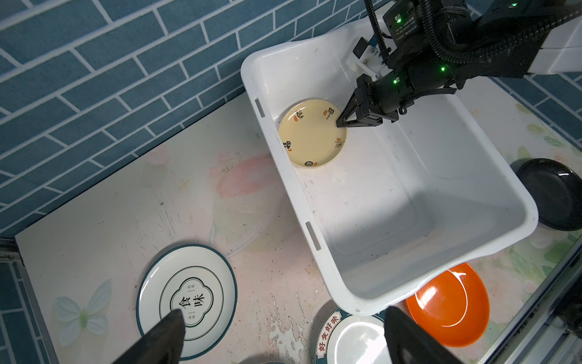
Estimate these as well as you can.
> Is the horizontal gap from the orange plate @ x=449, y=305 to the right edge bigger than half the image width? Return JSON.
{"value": "no"}
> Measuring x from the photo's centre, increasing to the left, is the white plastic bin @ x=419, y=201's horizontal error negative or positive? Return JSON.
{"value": "negative"}
